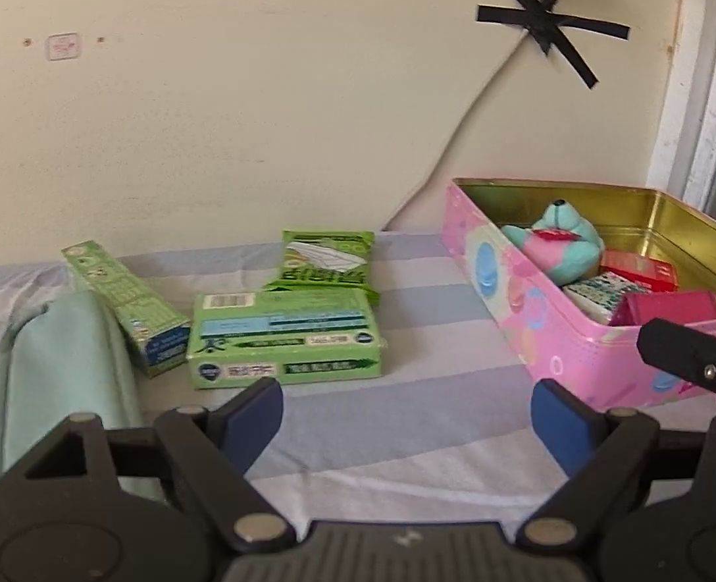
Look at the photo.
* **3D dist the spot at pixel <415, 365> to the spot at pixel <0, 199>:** 43.5 cm
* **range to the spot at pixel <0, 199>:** 39.9 cm
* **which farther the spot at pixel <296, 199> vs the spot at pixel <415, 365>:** the spot at pixel <296, 199>
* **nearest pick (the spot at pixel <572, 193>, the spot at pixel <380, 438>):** the spot at pixel <380, 438>
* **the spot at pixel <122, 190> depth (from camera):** 44.0 cm
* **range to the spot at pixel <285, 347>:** 30.1 cm
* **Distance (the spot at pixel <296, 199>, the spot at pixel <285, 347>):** 23.9 cm
